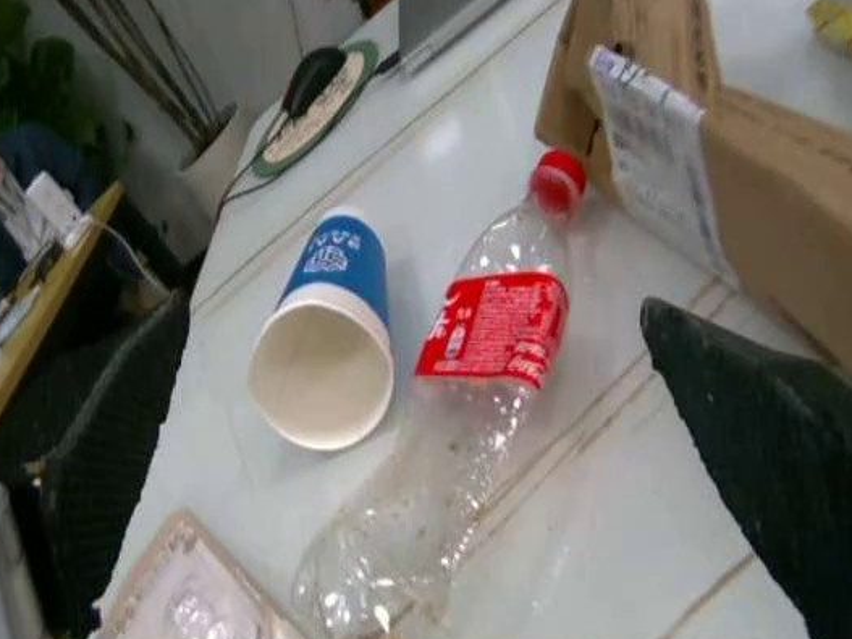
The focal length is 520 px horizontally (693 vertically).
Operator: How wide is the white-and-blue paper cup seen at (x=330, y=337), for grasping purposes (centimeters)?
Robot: 7.4 centimeters wide.
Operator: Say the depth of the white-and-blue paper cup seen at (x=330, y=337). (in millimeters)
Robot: It's 328 millimeters away.
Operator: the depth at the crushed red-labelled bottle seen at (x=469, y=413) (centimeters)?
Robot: It's roughly 24.8 centimeters from the lens.
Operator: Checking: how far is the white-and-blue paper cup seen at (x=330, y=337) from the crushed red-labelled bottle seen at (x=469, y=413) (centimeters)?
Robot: I'd say 10.9 centimeters.
